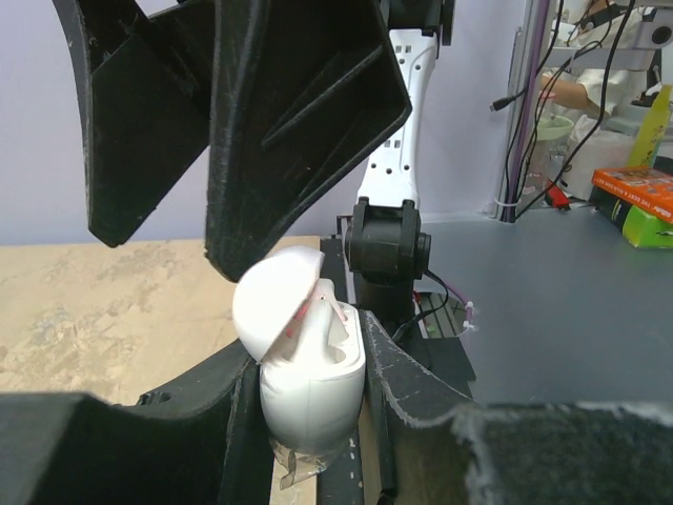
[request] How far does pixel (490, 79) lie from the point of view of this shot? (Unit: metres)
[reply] Looking through the camera, pixel (490, 79) is about 0.645 metres away.
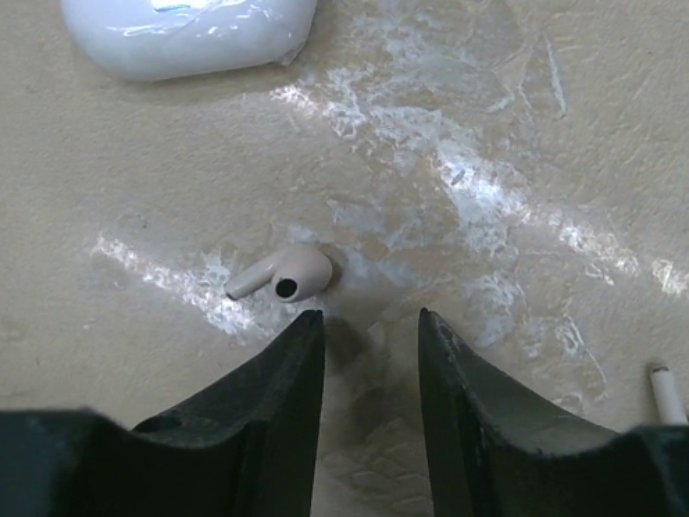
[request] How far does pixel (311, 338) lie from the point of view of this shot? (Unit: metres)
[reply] Looking through the camera, pixel (311, 338) is about 0.120 metres away.
